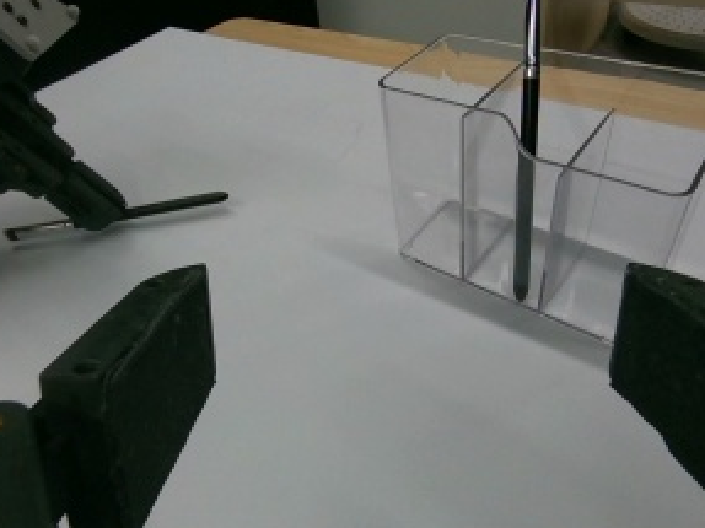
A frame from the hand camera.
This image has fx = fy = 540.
distance camera to the spot at pixel (315, 104) (m):
0.440
depth reading for the spot at pixel (396, 433) (m):
0.219
depth reading for the spot at pixel (362, 182) (m):
0.349
viewer distance to the spot at pixel (573, 362) (m):
0.230
the spot at pixel (296, 67) depth (from camera) (m):
0.499
